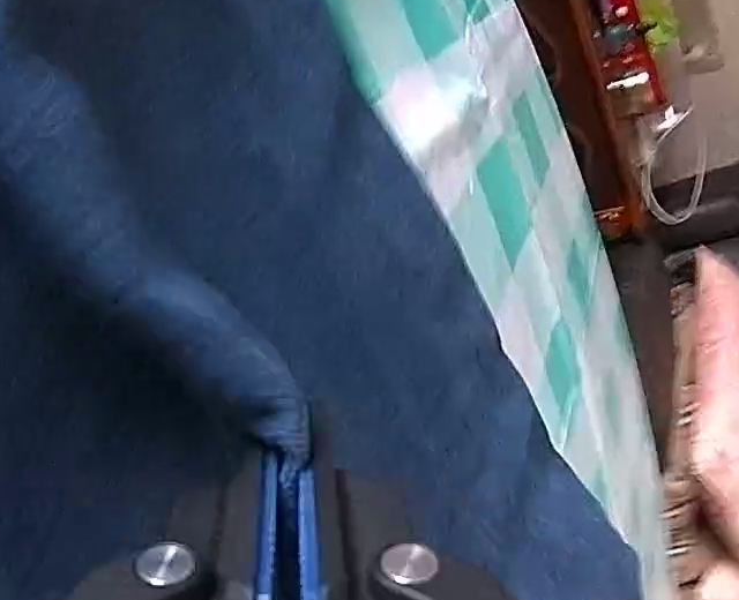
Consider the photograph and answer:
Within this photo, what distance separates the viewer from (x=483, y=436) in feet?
0.804

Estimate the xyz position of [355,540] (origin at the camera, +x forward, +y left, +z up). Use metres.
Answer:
(0.089, 0.001, -0.031)

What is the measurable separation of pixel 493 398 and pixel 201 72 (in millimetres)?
157

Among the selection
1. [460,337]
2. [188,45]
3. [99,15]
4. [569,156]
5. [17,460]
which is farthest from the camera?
[569,156]

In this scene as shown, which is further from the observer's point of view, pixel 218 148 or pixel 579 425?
pixel 579 425

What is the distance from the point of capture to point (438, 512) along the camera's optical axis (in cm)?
21.2

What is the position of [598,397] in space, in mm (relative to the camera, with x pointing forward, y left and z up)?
(497, -167, -72)

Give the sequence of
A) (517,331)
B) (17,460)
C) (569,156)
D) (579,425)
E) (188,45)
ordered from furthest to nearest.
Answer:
(569,156) > (579,425) > (517,331) > (188,45) > (17,460)

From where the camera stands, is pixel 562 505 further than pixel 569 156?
No

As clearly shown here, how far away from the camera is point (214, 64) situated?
0.539 ft

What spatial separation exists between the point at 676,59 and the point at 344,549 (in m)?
1.551

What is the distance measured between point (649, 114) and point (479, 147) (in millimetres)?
1067

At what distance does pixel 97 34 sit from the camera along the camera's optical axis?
0.129 m

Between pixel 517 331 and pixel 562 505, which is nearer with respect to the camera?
pixel 562 505

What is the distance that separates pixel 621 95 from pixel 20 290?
1.229 metres

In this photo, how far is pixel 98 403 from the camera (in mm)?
122

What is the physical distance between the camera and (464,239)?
298 mm

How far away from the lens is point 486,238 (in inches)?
12.80

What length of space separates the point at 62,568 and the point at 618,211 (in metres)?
1.179

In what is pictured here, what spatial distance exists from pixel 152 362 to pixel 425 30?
0.760ft

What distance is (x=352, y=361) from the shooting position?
19.0 centimetres

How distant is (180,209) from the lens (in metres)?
0.147

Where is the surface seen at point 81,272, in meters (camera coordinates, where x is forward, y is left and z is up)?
(0.118, 0.050, 0.004)
